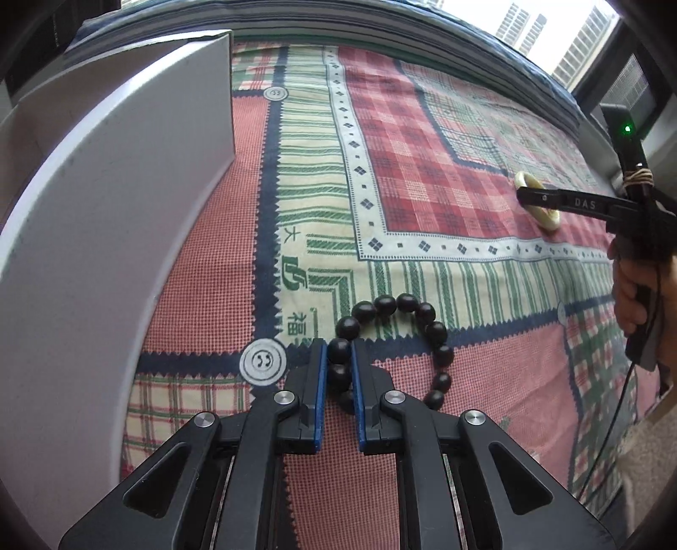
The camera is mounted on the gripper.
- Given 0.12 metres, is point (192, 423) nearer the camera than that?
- Yes
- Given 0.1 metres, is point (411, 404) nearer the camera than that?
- Yes
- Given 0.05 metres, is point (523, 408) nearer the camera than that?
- No
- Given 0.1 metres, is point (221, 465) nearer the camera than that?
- Yes
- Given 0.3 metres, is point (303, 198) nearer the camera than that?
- Yes
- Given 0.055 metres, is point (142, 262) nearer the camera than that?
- No
